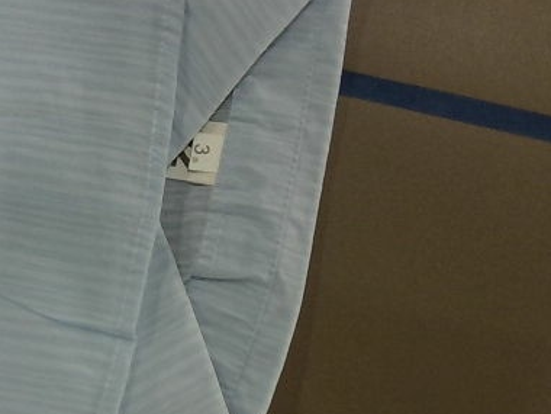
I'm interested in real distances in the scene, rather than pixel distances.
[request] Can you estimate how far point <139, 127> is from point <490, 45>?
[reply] My estimate is 0.139 meters.
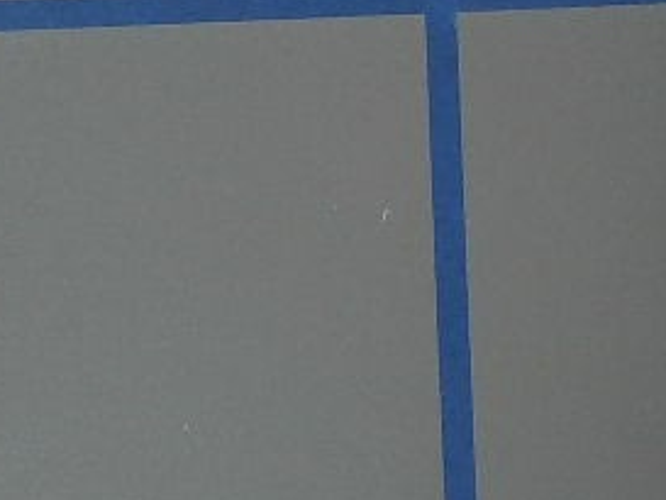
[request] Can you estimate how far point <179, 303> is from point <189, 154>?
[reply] My estimate is 0.046 meters.
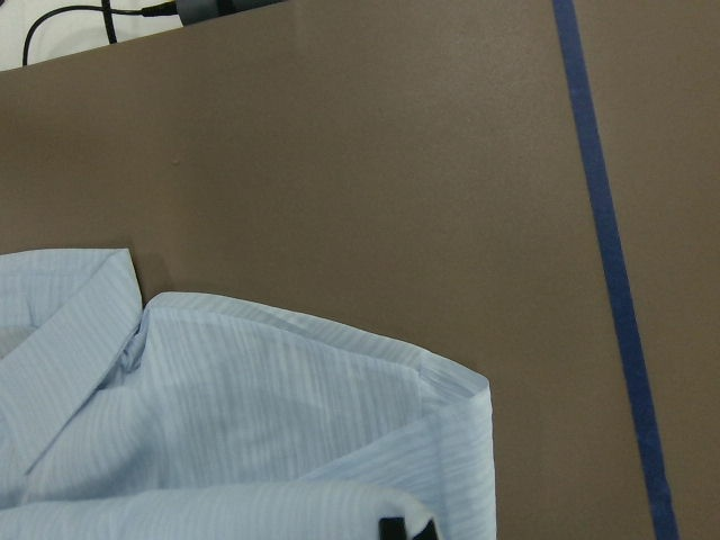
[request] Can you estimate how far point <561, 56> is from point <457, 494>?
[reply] My estimate is 0.218 meters.
